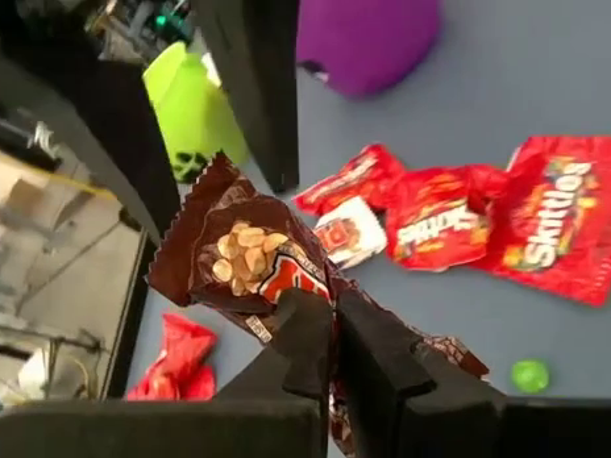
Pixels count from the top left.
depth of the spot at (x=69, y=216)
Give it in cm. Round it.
Around 459 centimeters
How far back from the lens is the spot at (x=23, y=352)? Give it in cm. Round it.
Around 275 centimeters
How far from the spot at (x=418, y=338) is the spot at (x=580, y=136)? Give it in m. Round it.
Around 0.21 meters
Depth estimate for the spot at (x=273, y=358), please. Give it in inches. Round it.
Around 3 inches
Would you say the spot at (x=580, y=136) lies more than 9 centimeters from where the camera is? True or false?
True
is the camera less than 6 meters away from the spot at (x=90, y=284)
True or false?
True
